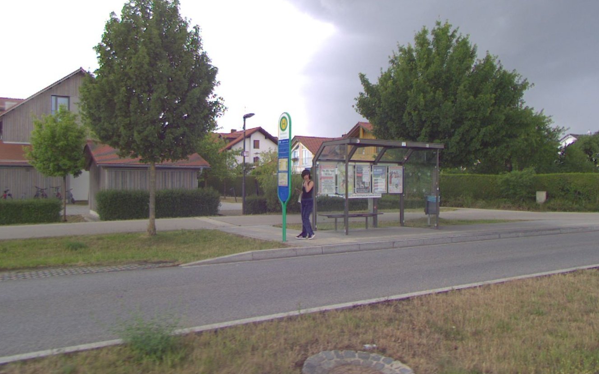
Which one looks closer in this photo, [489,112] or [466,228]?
[466,228]

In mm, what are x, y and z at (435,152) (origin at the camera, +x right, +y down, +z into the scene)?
(4183, -1045, 14288)

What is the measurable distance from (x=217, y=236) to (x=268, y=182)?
8118 millimetres

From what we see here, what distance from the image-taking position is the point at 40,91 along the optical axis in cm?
3188

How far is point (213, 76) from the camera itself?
1244cm

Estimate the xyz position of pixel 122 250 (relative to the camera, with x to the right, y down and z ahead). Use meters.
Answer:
(-4.19, 1.43, 10.16)

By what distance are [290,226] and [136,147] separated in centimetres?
503

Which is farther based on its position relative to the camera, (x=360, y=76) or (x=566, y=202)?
(x=566, y=202)

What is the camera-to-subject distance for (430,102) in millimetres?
15438

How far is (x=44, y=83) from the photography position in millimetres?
31227

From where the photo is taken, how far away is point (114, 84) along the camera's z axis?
10436 millimetres

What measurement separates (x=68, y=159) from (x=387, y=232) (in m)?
14.2

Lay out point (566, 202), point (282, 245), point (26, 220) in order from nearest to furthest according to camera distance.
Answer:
1. point (282, 245)
2. point (26, 220)
3. point (566, 202)

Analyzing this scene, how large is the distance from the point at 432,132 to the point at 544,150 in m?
17.3

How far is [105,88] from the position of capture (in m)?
10.6

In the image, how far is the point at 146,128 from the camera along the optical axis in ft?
34.7

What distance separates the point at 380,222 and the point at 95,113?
379 inches

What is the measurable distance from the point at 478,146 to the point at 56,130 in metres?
16.6

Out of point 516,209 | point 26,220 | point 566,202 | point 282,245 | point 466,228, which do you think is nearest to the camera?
point 282,245

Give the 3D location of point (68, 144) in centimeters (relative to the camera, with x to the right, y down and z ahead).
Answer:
(-1049, -186, 1919)

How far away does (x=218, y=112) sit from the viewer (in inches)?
466

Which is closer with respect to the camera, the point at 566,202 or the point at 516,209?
the point at 516,209

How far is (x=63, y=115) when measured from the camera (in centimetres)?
1877
